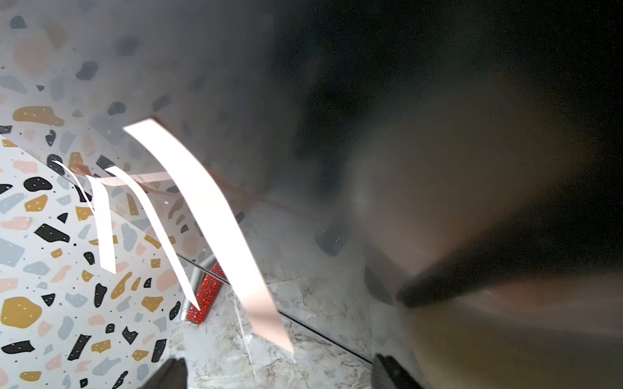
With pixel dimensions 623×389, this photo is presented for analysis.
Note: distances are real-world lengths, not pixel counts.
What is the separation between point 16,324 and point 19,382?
4.37 inches

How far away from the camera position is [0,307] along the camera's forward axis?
1.500ft

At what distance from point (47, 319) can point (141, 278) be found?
0.631 feet

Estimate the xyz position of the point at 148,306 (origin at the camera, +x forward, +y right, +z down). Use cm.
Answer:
(67.8, -42.5, 27.2)

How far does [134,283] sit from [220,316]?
0.244 metres

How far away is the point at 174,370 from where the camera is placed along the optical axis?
0.079 metres

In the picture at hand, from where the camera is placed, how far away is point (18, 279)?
0.478 m

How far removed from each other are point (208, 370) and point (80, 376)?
29.7 cm

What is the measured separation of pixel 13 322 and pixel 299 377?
1.827ft

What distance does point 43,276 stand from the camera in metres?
0.509

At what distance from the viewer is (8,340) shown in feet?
1.524

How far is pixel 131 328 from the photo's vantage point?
0.645 metres

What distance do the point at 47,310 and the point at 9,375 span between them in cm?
12.0

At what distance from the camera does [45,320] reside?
1.674 ft

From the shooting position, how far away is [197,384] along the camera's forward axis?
56.2 centimetres

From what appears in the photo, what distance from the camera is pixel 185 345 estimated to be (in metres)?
0.624

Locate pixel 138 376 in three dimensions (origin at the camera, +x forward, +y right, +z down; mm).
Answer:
(660, -446, 439)

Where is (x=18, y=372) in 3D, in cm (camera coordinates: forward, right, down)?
(47.6, -57.6, 32.6)
